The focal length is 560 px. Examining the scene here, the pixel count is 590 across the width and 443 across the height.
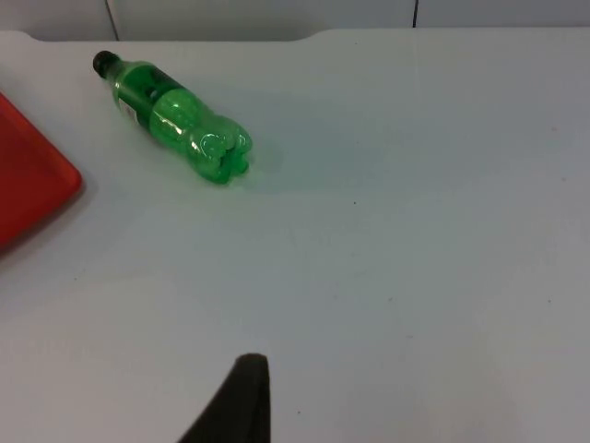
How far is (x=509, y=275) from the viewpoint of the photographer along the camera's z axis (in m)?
0.470

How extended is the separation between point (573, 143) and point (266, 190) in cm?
31.2

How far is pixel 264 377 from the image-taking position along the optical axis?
103mm

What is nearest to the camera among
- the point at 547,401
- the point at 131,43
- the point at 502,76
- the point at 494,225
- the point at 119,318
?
the point at 547,401

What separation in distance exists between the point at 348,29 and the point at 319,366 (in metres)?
0.485

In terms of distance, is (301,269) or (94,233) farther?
(94,233)

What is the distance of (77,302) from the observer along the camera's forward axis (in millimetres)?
475

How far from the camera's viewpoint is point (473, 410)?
15.69 inches

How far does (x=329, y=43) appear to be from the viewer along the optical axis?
0.709m

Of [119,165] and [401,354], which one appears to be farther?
[119,165]

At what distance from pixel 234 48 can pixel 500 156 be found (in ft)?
1.164

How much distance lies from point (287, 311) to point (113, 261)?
16.5 cm

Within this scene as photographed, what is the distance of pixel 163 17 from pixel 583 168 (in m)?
0.537

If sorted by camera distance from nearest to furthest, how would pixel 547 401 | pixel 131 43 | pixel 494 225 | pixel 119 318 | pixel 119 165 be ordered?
pixel 547 401 < pixel 119 318 < pixel 494 225 < pixel 119 165 < pixel 131 43

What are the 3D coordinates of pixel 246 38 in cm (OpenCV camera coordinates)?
(-6.4, -26.8, 75.9)

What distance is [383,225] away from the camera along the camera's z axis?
0.512m

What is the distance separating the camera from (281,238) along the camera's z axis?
1.669ft

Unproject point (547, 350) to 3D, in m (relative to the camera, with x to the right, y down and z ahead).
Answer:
(0.190, 0.085, 0.426)

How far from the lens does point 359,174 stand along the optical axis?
21.92 inches

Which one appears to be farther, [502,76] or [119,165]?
[502,76]

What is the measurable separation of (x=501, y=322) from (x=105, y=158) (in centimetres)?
41.5

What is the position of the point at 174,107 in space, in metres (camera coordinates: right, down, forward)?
(-0.116, -0.126, 0.547)

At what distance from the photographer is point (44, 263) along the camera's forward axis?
0.504 meters
